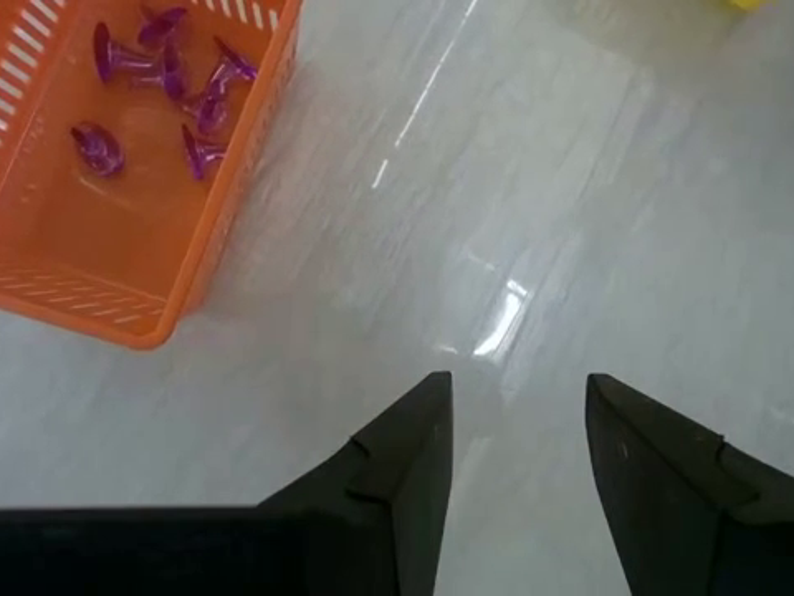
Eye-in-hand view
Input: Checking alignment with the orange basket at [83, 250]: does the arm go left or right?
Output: left
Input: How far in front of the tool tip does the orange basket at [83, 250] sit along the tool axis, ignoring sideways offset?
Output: roughly 4.5 inches
